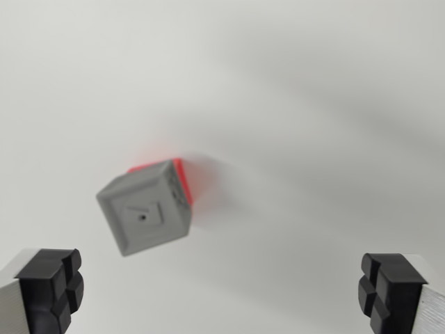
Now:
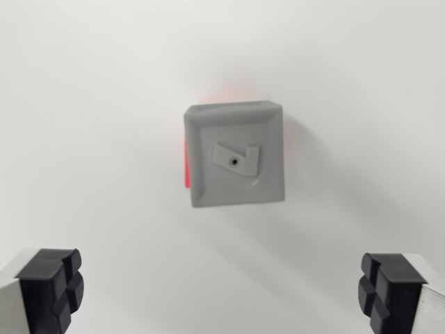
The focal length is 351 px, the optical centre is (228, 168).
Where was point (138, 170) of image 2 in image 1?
[105, 226]
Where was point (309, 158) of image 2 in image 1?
[234, 184]
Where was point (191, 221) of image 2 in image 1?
[158, 255]
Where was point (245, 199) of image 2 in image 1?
[159, 241]
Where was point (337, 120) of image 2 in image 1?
[246, 149]
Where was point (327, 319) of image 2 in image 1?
[293, 307]
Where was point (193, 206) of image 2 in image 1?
[123, 255]
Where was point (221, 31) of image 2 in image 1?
[135, 107]
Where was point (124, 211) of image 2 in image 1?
[104, 259]
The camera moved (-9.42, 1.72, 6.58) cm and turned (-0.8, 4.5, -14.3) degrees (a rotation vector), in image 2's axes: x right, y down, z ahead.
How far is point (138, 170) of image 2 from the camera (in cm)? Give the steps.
In image 1: (105, 226)
Lens distortion: small
Corrected for the turn = (105, 226) rotated by (0.8, -4.5, 14.3) degrees = (63, 186)
Shift in x = 63 - 138 = -75 px
Pixels from centre = 63 - 228 = -165 px
Depth = (focal length × move right - pixels from centre × move ahead) / shift = (351 × (-9.42) - (-165) × 6.58) / (-75) = (-3306.42 - (-1085.7)) / (-75) = -2220.72 / (-75) = 29.6 cm
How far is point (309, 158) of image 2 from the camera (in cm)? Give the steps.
In image 1: (234, 184)
Lens distortion: small
Corrected for the turn = (234, 184) rotated by (0.8, -4.5, 14.3) degrees = (203, 177)
Shift in x = 203 - 309 = -106 px
Pixels from centre = 203 - 228 = -25 px
Depth = (focal length × move right - pixels from centre × move ahead) / shift = (351 × (-9.42) - (-25) × 6.58) / (-106) = (-3306.42 - (-164.5)) / (-106) = -3141.92 / (-106) = 29.6 cm
